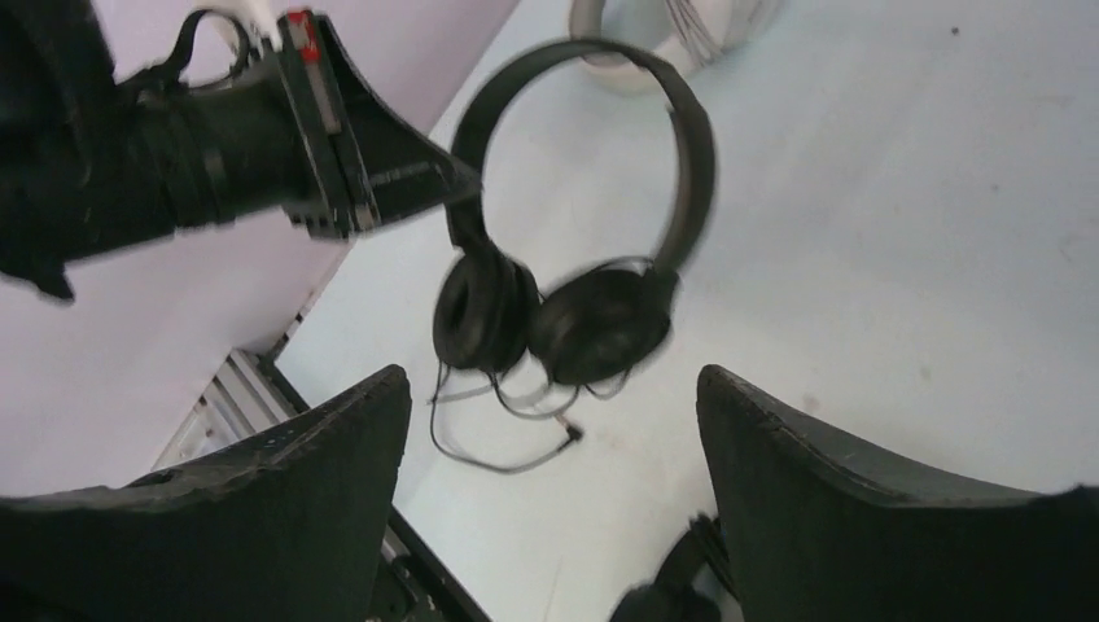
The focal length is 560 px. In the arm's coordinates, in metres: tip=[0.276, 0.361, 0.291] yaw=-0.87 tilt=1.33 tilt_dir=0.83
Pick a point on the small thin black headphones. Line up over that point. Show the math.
Small thin black headphones: pixel (596, 327)
Spot straight below the gripper: (746, 484)
Error right in the image ~ -0.027 m
Error up in the image ~ 0.054 m
Image right, in the arm's axes = (cos(yaw), sin(yaw)) = (cos(-0.87), sin(-0.87)) = (0.645, -0.764)
Image up, in the arm's axes = (-sin(yaw), cos(yaw)) = (0.764, 0.645)
Move = error right * image right + error up * image up = -0.027 * (0.645, -0.764) + 0.054 * (0.764, 0.645) = (0.024, 0.055) m
Goal = tip + move = (0.276, 0.361) + (0.024, 0.055) = (0.300, 0.416) m
Length of the move = sqrt(0.024**2 + 0.055**2) = 0.060 m
Lined up before the move (within 0.02 m)? 0.060 >= 0.02, so no
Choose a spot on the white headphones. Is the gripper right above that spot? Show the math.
White headphones: pixel (716, 25)
Spot straight below the gripper: (746, 484)
Error right in the image ~ 0.035 m, ignoring height (the point only appears left of the landing spot because of the viewpoint)
Error up in the image ~ 0.346 m
Image right, in the arm's axes = (cos(yaw), sin(yaw)) = (cos(-0.87), sin(-0.87)) = (0.645, -0.764)
Image up, in the arm's axes = (-sin(yaw), cos(yaw)) = (0.764, 0.645)
Move = error right * image right + error up * image up = 0.035 * (0.645, -0.764) + 0.346 * (0.764, 0.645) = (0.287, 0.196) m
Goal = tip + move = (0.276, 0.361) + (0.287, 0.196) = (0.563, 0.557) m
Length of the move = sqrt(0.287**2 + 0.196**2) = 0.348 m
Lined up (within 0.02 m)? 0.348 >= 0.02, so no
